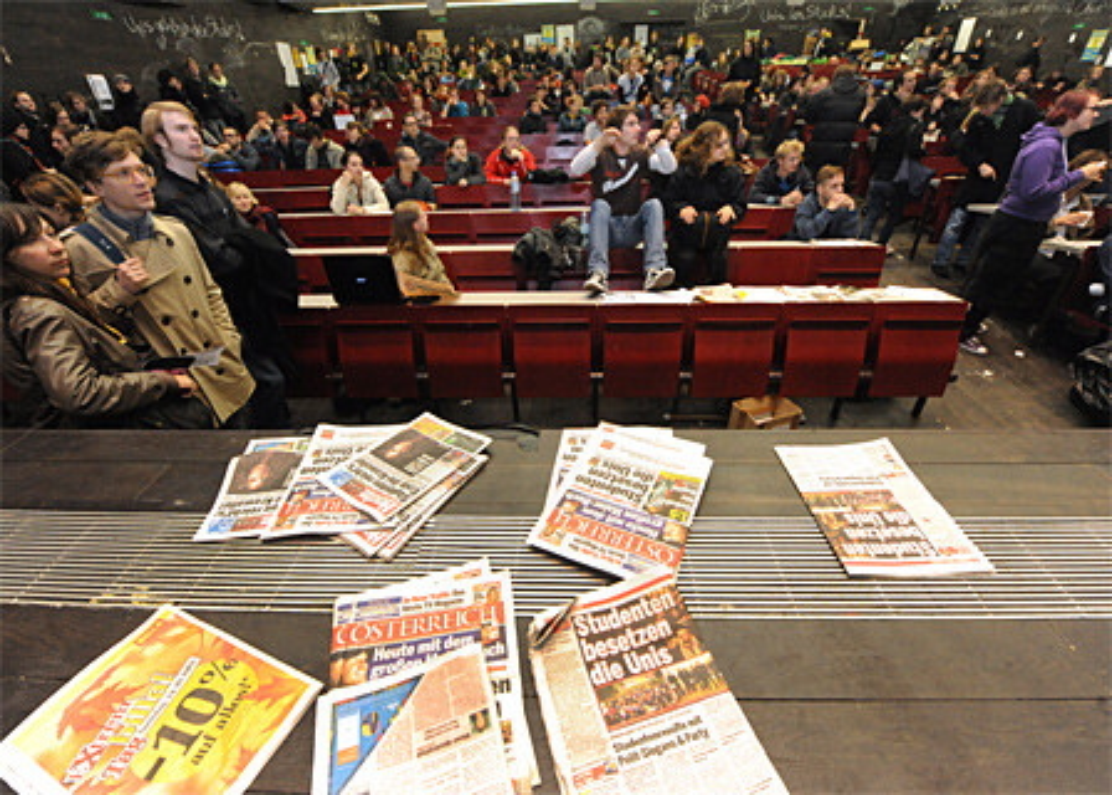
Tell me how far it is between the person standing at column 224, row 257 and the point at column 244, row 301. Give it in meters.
0.21 meters
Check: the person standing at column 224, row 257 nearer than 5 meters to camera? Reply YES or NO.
YES
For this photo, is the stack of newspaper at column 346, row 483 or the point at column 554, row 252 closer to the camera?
The stack of newspaper at column 346, row 483
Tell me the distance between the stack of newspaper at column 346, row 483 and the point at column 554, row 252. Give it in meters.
1.93 meters
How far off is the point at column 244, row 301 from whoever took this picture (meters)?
2.21 meters
